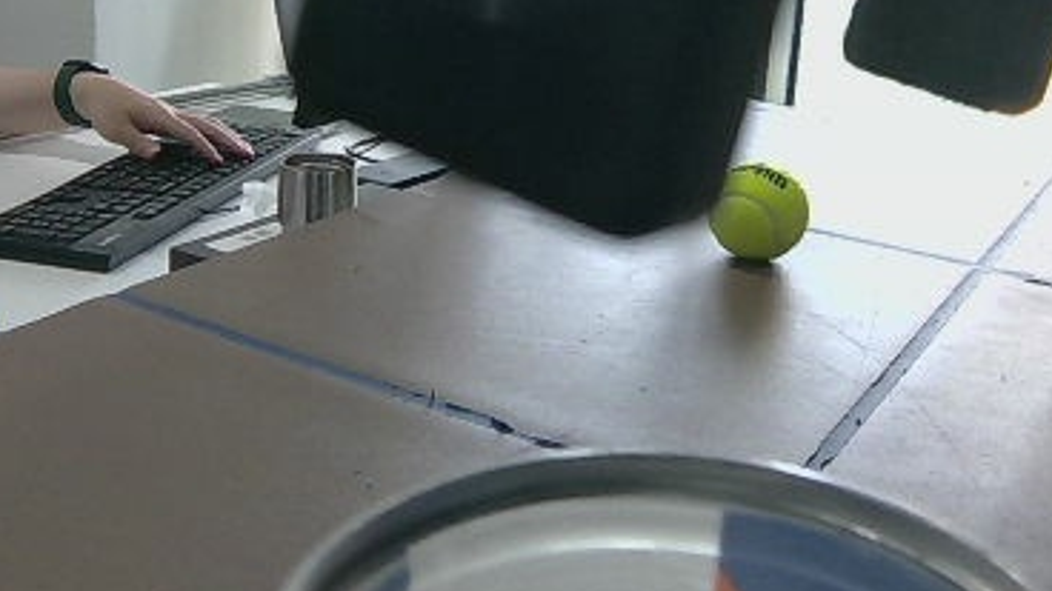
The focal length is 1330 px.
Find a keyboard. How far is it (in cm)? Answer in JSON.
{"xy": [127, 204], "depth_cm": 118.7}
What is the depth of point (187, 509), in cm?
53.5
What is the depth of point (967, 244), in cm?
96.1
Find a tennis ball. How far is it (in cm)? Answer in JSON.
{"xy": [764, 212], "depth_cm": 85.8}
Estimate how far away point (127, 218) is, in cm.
114.2
